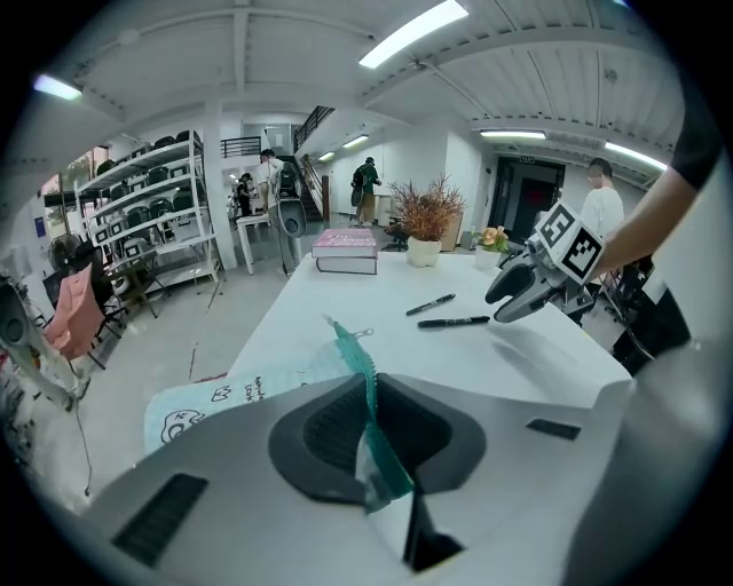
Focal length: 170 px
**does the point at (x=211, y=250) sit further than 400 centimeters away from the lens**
no

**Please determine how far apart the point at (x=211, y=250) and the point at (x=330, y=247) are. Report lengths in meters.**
I'd say 2.78 meters.

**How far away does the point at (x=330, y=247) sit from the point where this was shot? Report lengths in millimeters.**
Depth: 411 millimeters.

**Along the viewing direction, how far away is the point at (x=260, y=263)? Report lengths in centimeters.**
Roughly 249 centimeters.

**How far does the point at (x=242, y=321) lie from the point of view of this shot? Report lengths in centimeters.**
The point at (x=242, y=321) sits about 135 centimeters away.

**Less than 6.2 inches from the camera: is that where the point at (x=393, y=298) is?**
no

